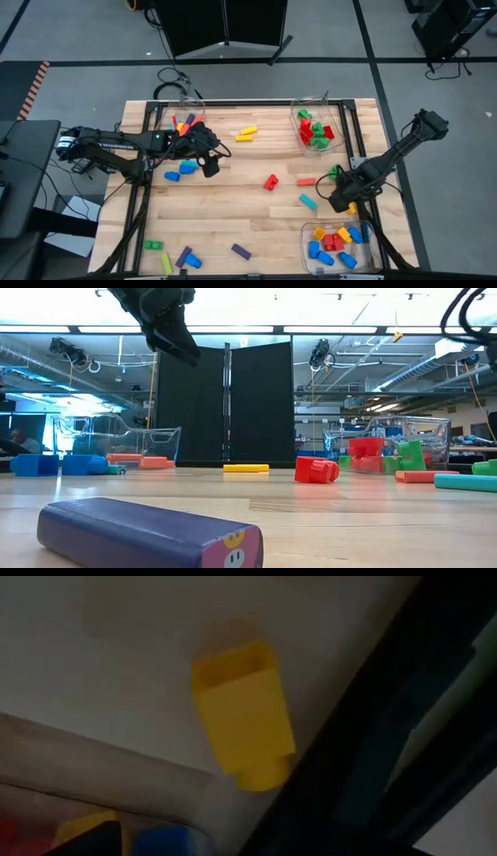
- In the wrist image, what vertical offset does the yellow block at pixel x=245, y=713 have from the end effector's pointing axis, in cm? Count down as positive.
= -2.8
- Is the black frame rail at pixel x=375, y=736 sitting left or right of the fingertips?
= right
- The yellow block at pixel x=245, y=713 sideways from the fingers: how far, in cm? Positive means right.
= 0.8
